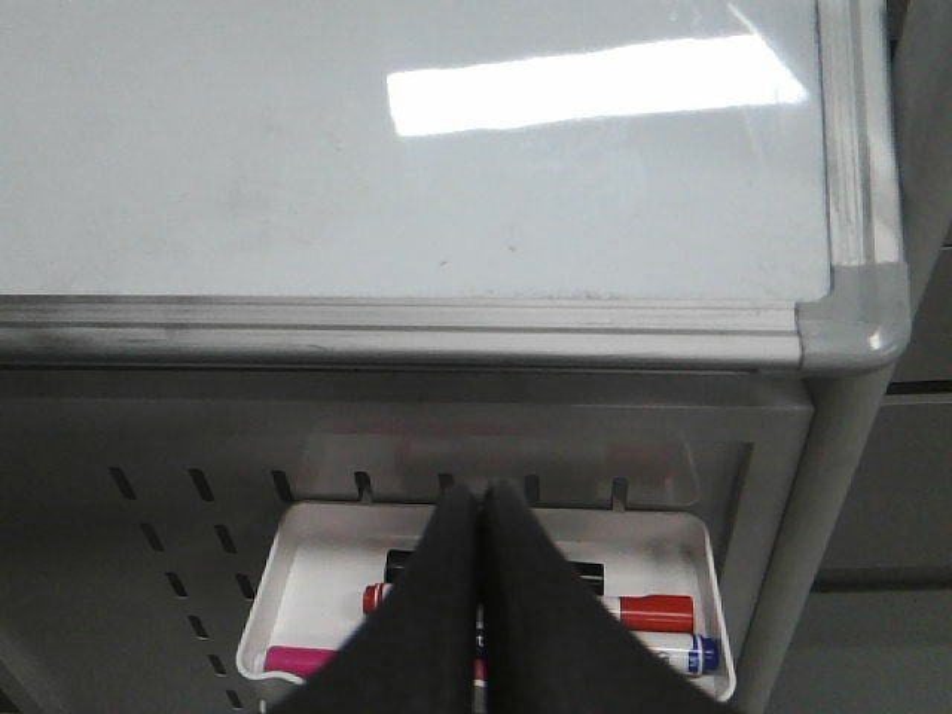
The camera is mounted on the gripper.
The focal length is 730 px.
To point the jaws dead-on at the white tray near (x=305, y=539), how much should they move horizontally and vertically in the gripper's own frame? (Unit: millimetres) left: 84 and down: 146
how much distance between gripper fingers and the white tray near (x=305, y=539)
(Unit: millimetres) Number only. 265
